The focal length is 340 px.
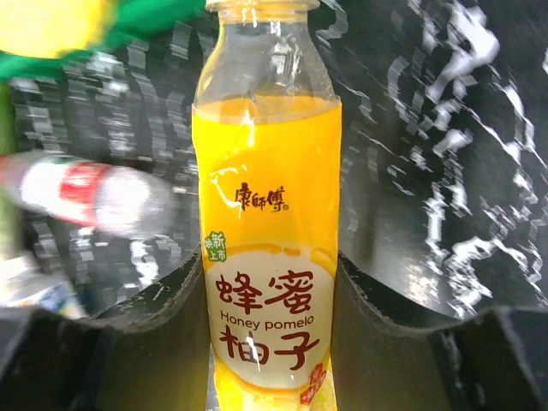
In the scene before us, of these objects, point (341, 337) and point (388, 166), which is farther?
point (388, 166)

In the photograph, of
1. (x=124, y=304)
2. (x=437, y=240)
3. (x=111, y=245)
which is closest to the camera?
(x=124, y=304)

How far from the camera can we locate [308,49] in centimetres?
9.6

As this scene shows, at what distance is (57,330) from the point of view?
4.1cm

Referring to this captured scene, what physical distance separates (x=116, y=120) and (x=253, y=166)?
29.7cm

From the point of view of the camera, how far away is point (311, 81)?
0.306ft

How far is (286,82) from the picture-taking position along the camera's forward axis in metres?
0.09

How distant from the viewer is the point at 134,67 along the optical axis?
31.2cm

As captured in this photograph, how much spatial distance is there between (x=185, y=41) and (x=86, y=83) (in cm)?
12.8

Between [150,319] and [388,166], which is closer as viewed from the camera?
[150,319]

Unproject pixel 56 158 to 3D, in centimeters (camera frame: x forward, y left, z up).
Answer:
(31.7, 21.0, 4.8)

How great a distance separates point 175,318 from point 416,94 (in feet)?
0.72

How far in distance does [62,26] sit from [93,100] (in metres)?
0.14

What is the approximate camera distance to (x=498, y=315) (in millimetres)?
38

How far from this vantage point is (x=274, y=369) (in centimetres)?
11.5

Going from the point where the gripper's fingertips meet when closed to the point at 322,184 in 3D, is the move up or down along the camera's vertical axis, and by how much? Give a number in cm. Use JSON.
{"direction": "up", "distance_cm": 2.7}

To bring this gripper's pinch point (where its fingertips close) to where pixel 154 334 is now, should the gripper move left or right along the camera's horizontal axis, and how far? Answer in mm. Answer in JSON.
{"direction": "left", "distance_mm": 22}

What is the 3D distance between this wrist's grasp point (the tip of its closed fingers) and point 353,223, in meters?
0.13

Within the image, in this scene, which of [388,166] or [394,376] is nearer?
[394,376]

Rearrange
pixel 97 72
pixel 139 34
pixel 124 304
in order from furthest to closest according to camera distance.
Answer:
pixel 97 72 → pixel 139 34 → pixel 124 304

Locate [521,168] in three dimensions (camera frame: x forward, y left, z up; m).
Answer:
(0.214, -0.158, 0.026)

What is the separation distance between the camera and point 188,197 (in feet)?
1.05

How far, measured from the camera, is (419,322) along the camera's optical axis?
0.07 meters

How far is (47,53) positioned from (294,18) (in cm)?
20.5

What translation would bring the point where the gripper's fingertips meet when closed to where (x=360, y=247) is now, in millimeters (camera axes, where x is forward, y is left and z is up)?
(117, -68, -11)

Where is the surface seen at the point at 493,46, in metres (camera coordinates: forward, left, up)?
(0.206, -0.135, 0.101)

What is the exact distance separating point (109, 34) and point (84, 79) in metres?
0.09
